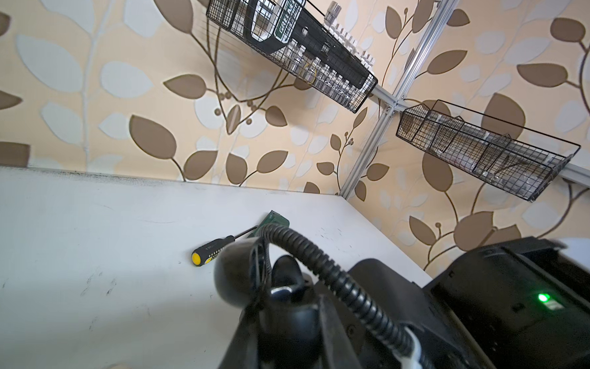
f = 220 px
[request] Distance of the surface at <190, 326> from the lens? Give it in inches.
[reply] 11.4 inches
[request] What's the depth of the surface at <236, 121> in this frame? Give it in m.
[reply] 0.585 meters
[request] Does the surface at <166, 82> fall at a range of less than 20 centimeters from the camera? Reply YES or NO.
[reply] NO
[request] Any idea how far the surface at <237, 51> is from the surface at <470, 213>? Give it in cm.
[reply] 79.0 centimeters
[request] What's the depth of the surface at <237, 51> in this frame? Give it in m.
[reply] 0.501 meters
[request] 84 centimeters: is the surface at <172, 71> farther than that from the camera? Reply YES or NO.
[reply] NO
